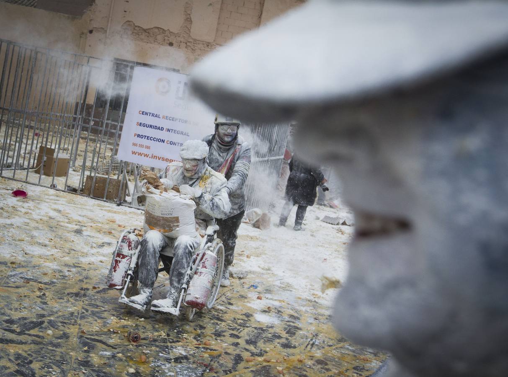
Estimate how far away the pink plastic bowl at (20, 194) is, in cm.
907.8
